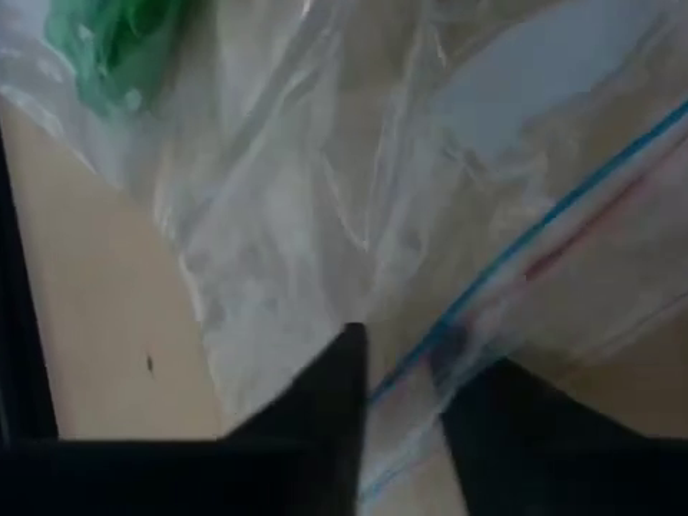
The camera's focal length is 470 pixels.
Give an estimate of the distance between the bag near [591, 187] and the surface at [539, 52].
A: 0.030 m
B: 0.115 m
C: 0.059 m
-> A
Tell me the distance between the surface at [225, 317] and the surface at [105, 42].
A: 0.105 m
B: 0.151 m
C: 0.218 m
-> A
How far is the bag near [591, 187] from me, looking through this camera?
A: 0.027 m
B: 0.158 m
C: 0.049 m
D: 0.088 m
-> D
